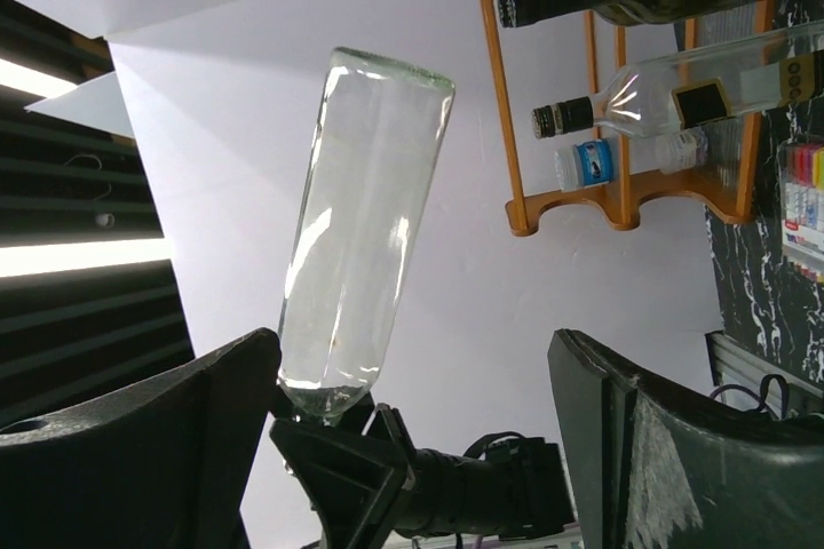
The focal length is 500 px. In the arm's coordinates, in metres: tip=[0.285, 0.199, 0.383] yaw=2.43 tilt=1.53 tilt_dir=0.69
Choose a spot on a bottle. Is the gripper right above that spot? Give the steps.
Bottle: at (698, 86)
Spot straight below the gripper: right of the image
Error right in the image ≈ 0.086 m (measured parallel to the ground, though from here the point appears left of the landing spot)
Error up in the image ≈ -0.318 m
Image right, in the arm's axes = (cos(yaw), sin(yaw)) = (cos(2.43), sin(2.43)) = (-0.757, 0.653)
Image up, in the arm's axes = (-sin(yaw), cos(yaw)) = (-0.653, -0.757)
Move = error right × image right + error up × image up = 0.086 × (-0.757, 0.653) + (-0.318) × (-0.653, -0.757) = (0.143, 0.297) m
Target = tip + move = (0.285, 0.199) + (0.143, 0.297) = (0.428, 0.496) m
Length of the move = √(0.143² + 0.297²) = 0.330 m
Lined up (within 0.02 m)? 0.330 ≥ 0.02, so no
